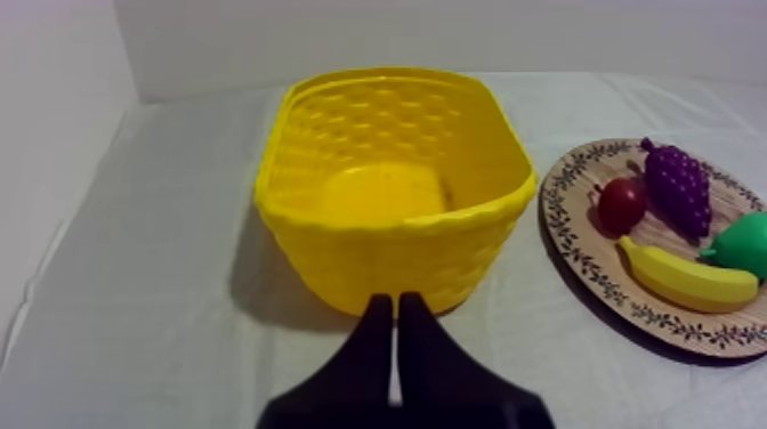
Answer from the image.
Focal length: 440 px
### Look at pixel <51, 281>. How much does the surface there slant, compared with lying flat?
0 degrees

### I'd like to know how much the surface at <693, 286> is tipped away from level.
55 degrees

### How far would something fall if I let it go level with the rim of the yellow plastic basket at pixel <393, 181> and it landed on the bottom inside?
111 mm

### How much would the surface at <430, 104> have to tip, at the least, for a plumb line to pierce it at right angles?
84 degrees

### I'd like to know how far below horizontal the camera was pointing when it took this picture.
42 degrees

